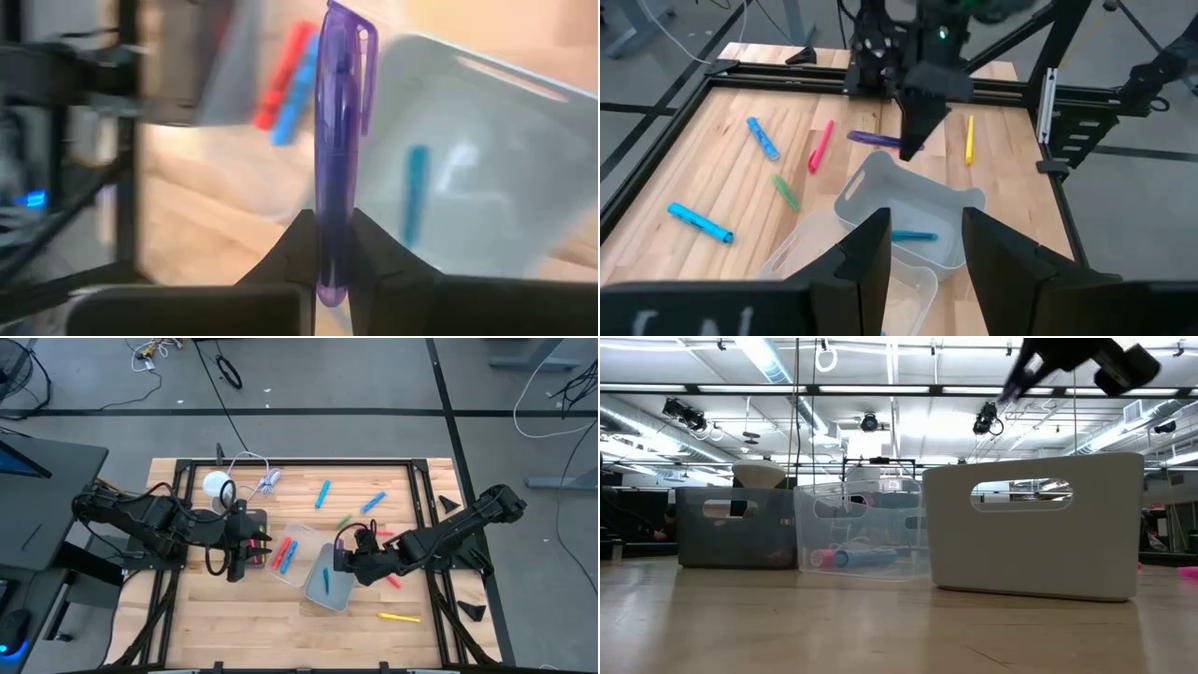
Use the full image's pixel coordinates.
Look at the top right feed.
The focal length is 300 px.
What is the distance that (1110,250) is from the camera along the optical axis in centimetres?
138.2

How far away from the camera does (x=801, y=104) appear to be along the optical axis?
66.1 centimetres

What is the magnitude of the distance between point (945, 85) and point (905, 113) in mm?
76

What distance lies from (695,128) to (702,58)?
1963mm

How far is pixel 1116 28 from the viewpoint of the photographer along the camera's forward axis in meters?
2.727

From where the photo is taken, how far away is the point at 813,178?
0.543 meters

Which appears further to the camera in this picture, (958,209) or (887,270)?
(958,209)

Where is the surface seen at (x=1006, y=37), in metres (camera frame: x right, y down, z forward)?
(0.200, -0.253, 0.571)

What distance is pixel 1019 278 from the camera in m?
0.066

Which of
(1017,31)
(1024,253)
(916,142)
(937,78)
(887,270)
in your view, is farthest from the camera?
(1017,31)

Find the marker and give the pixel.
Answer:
[872,139]

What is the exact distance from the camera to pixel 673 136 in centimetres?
57.9

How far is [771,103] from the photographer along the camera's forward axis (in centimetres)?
65.7

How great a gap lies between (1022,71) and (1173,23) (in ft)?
10.668

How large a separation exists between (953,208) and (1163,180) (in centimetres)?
178.4

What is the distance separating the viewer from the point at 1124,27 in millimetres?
2749

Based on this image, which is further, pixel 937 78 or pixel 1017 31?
pixel 1017 31

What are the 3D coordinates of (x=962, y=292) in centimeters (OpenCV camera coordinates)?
(8.7, 17.5, 43.4)
